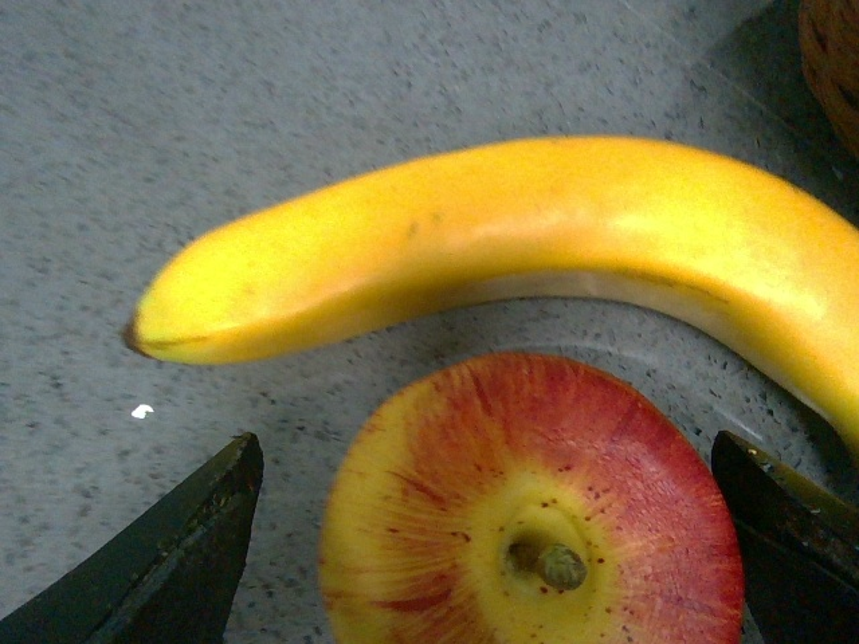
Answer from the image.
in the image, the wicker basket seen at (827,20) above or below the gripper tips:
Above
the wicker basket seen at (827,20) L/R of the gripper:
Right
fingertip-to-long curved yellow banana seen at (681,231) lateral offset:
Right 45 millimeters
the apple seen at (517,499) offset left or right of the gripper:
Right 3 millimeters
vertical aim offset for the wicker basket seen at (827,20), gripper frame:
Up 70 millimeters
